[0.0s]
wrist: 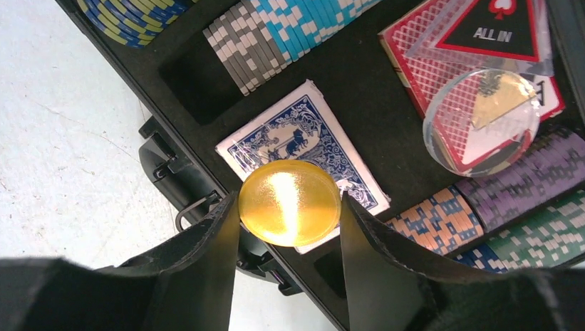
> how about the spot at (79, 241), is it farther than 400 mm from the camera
No
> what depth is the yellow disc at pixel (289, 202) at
141 mm
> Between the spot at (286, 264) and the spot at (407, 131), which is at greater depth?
The spot at (286, 264)
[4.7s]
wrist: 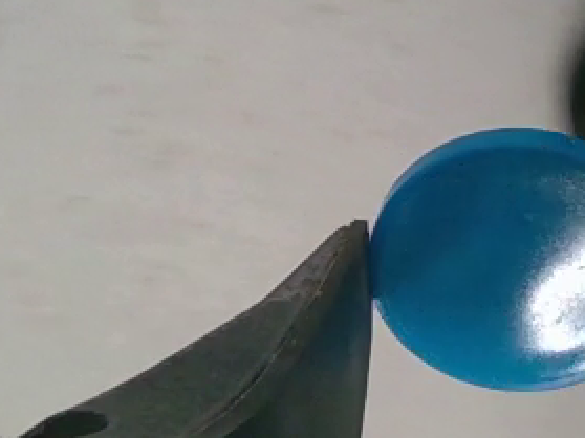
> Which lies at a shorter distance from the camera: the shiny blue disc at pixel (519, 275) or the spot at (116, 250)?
The shiny blue disc at pixel (519, 275)
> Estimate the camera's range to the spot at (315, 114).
280 mm
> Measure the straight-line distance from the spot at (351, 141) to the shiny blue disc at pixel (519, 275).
148 mm
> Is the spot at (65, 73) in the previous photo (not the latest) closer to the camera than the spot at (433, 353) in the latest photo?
No
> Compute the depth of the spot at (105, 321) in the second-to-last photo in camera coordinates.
43 mm
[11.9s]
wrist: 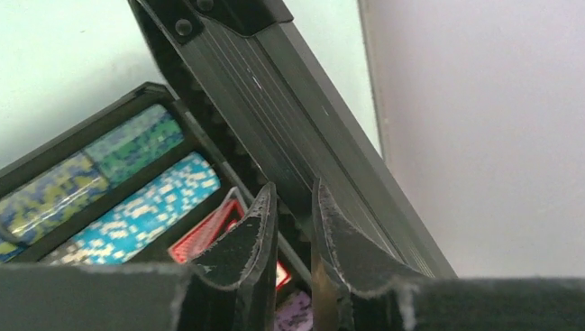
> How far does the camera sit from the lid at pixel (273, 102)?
138 mm
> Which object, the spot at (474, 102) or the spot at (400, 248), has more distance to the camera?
The spot at (474, 102)
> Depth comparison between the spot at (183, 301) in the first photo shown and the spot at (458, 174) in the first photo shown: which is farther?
The spot at (458, 174) in the first photo shown
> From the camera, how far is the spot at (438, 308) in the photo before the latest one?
142 mm
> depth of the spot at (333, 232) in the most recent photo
96 mm
